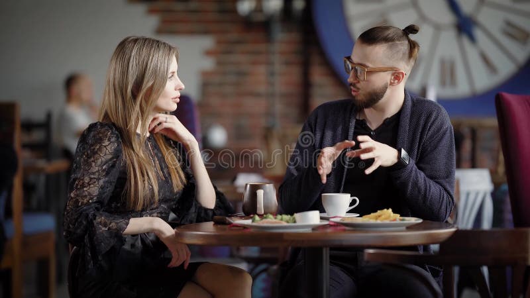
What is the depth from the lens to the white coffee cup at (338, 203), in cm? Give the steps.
Edges: (321, 202), (359, 202)
True size parallel to the image plane ≈ 10.9 cm
Size in the image = 359 − 321 = 38 px
Focal length ≈ 1110 px
Distance from the camera = focal length × true size ÷ size in the image = 1110 × 10.9 ÷ 38 = 318.4 cm
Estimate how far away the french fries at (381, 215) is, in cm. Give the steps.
Edges: (361, 217), (400, 215)
True size parallel to the image plane ≈ 10.6 cm
Size in the image = √((400 − 361)² + (217 − 215)²) = 39 px
Distance from the camera = focal length × true size ÷ size in the image = 1110 × 10.6 ÷ 39 = 301.7 cm
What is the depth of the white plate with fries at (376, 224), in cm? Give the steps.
Edges: (330, 222), (422, 222)
True size parallel to the image plane ≈ 24.5 cm
Size in the image = 422 − 330 = 92 px
Distance from the camera = focal length × true size ÷ size in the image = 1110 × 24.5 ÷ 92 = 295.6 cm
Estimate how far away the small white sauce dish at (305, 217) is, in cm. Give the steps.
Edges: (294, 218), (319, 216)
True size parallel to the image plane ≈ 6.9 cm
Size in the image = √((319 − 294)² + (218 − 216)²) = 25 px
Distance from the camera = focal length × true size ÷ size in the image = 1110 × 6.9 ÷ 25 = 306.4 cm
